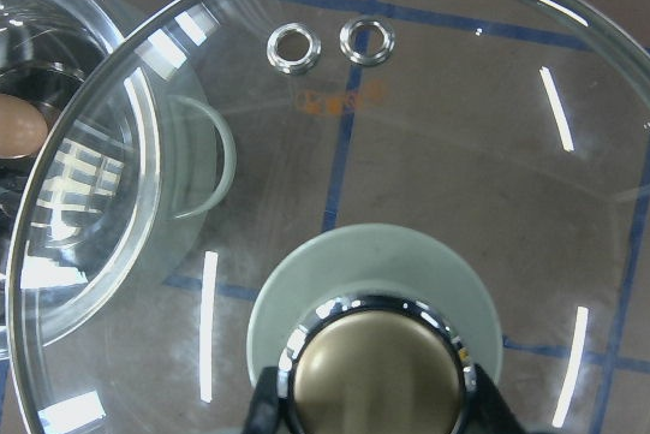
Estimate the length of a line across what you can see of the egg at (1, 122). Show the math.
Real size ≈ 4.5 cm
Edge pixels: (1, 94), (1, 158)
Apparent size = 158 - 94 = 64 px
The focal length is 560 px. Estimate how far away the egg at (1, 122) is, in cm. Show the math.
Distance = focal length * real size / apparent size = 560 * 4.5 / 64 = 39.4 cm
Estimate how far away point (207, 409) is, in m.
0.222
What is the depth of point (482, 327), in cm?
14.9
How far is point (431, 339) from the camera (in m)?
0.124
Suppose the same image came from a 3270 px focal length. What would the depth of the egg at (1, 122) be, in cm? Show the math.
Distance = focal length * real size / apparent size = 3270 * 4.5 / 64 = 229.9 cm
